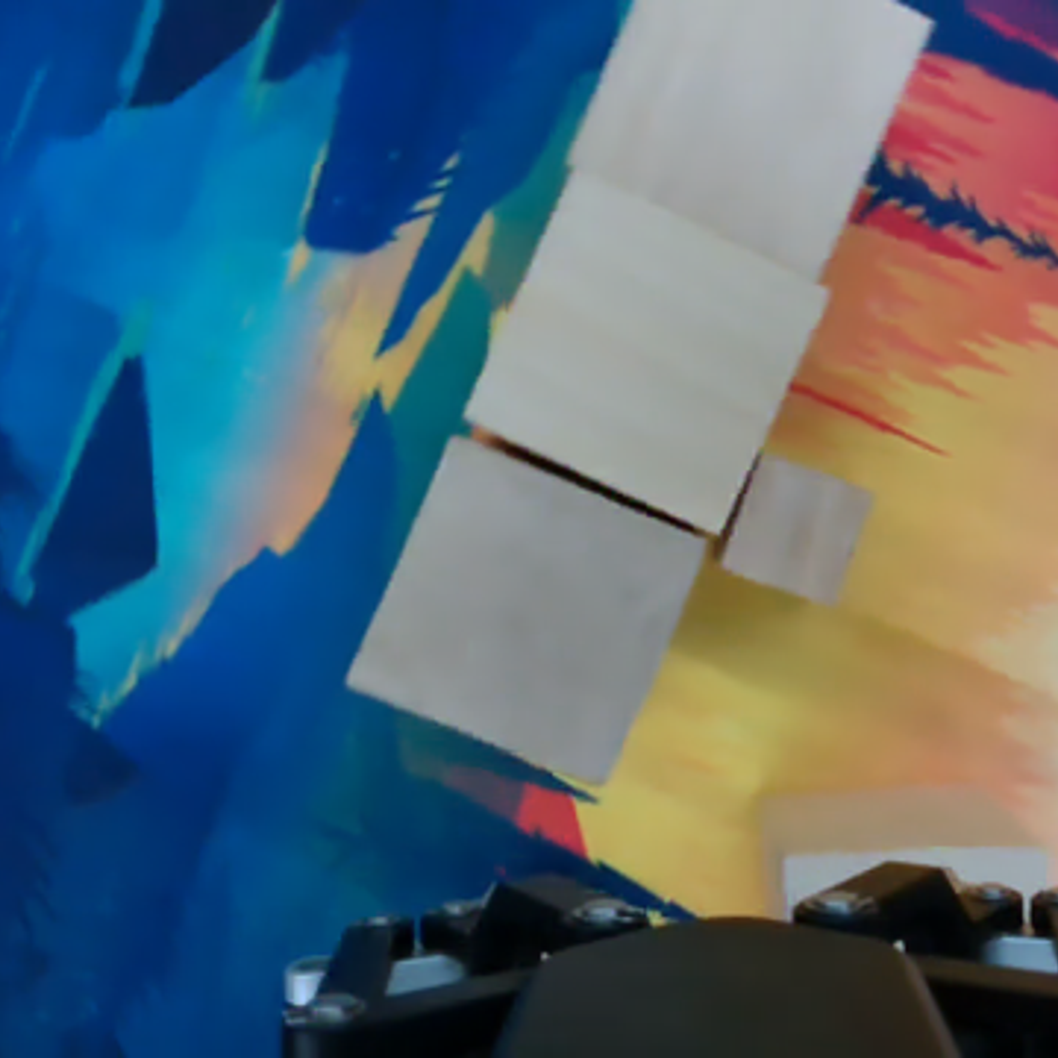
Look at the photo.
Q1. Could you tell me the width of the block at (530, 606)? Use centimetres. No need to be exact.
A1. 6 cm

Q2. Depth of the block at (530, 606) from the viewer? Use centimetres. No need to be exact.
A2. 28 cm

